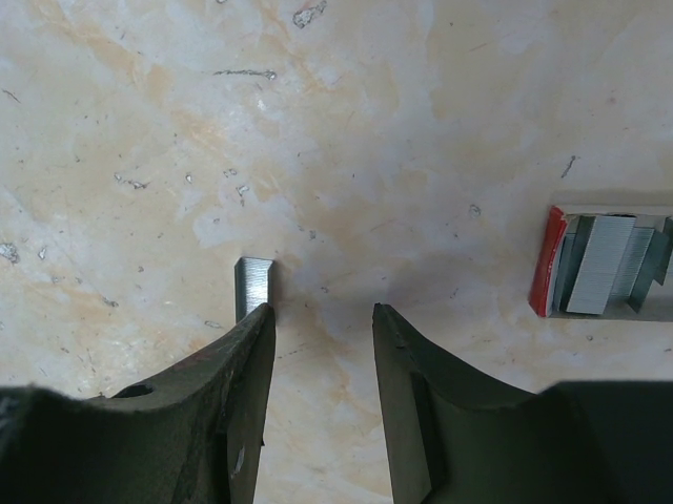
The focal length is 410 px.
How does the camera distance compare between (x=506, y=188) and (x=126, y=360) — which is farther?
(x=126, y=360)

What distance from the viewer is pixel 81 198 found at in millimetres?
148

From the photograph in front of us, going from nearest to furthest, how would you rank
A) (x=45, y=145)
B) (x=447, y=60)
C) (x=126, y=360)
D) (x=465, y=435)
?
(x=465, y=435), (x=447, y=60), (x=45, y=145), (x=126, y=360)

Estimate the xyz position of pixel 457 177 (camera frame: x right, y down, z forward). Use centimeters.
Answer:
(3.9, -2.5, 13.2)

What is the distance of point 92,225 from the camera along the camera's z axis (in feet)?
0.499

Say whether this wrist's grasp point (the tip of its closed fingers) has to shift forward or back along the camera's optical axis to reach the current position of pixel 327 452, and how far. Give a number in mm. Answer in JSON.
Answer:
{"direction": "forward", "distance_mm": 40}

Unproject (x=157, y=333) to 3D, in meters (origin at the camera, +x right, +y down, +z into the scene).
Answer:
(-0.074, 0.032, 0.170)

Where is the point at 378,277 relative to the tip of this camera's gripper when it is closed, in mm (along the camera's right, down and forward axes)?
(19, -12, 1)

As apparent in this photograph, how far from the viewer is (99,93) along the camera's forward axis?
0.433 feet

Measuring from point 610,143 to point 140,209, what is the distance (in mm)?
156

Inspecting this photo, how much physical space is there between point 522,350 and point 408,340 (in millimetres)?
76

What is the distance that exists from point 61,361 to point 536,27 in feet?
0.725

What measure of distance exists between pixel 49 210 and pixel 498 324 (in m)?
0.172

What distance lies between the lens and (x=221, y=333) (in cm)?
16.7

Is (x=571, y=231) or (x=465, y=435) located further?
(x=571, y=231)

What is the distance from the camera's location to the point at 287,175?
0.137 m

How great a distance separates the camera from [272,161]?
13.6 cm

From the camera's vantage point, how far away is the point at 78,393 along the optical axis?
0.189 m

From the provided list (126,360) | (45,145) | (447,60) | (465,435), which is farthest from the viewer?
(126,360)

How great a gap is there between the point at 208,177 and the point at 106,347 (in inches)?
3.67

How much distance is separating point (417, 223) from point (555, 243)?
1.70 inches

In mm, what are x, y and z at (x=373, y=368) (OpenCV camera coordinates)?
(15, 46, 167)

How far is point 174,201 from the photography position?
14.5cm

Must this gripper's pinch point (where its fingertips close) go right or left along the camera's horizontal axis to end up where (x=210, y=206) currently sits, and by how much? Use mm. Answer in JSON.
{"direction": "left", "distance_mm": 40}

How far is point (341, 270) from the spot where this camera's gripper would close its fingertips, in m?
0.016

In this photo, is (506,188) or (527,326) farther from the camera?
(527,326)

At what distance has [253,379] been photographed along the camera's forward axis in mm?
104
